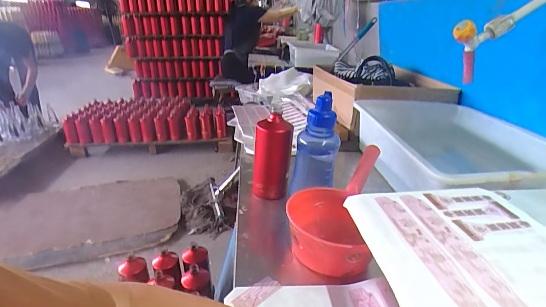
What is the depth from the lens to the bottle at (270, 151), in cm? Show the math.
Edge pixels: (277, 103), (268, 199)
Physical span parallel to the image plane ~ 20.3 cm
Span in pixels = sqrt((277 - 268)**2 + (199 - 103)**2) = 96 px
Focal length ~ 330 px
Distance = focal length * physical span / span in pixels = 330 * 20.3 / 96 = 69.8 cm
